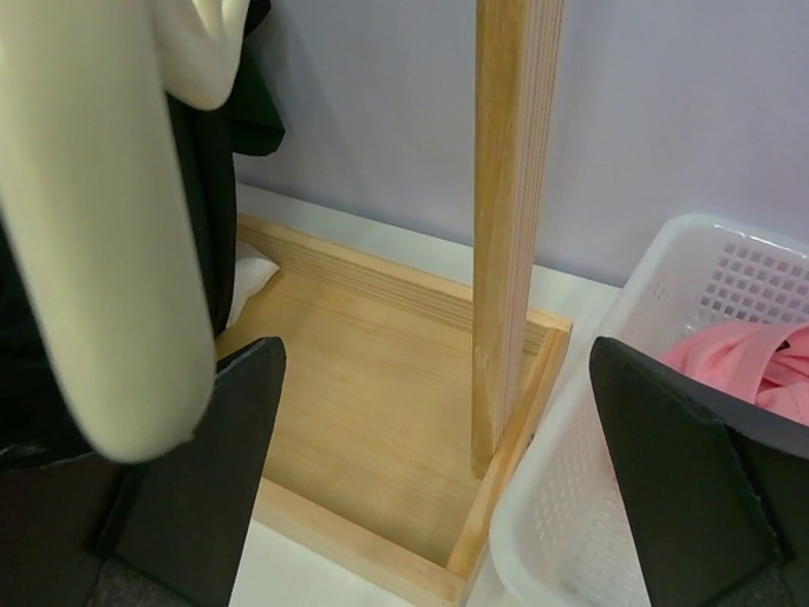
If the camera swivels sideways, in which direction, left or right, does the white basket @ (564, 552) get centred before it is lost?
right

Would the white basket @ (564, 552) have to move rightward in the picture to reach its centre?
no

